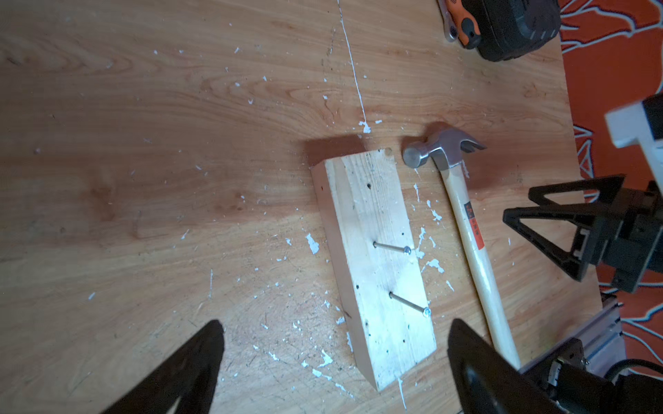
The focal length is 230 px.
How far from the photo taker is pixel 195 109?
0.656 ft

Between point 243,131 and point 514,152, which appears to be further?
point 514,152

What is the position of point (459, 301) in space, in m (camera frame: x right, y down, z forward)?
(0.171, 0.131, 0.320)

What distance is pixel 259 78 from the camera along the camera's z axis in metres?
0.226

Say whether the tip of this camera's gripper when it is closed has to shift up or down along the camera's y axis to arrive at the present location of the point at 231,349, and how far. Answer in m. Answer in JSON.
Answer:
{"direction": "down", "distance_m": 0.068}

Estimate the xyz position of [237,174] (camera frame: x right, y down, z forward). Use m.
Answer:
(-0.089, -0.022, 0.210)

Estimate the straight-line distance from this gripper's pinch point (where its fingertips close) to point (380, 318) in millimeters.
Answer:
137

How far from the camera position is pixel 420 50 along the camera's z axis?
33.0cm

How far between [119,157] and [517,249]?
52.8cm

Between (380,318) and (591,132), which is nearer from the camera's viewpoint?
(380,318)

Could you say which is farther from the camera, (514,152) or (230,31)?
(514,152)

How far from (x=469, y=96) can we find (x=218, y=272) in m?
0.416

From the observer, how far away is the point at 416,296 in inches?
9.27

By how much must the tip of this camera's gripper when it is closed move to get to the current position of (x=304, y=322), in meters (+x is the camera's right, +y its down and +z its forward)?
(-0.030, 0.060, 0.130)

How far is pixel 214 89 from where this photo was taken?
0.208 meters

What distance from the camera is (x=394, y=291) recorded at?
225 mm

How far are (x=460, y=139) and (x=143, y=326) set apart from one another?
0.381 m

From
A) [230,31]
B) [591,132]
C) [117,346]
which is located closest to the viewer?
[117,346]

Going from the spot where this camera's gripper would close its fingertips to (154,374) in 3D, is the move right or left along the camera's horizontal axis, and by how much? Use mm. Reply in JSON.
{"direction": "left", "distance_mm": 53}

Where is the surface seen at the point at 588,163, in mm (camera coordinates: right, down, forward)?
(615, -85, 563)

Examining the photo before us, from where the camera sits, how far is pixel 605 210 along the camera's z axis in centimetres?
20.8

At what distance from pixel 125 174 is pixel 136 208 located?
25 mm

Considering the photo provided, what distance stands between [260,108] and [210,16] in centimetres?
8.7

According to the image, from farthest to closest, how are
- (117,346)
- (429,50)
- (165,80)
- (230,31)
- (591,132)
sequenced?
(591,132), (429,50), (230,31), (165,80), (117,346)

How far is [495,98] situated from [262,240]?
1.444 ft

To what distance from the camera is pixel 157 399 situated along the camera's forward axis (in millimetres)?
63

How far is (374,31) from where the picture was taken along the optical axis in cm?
29.6
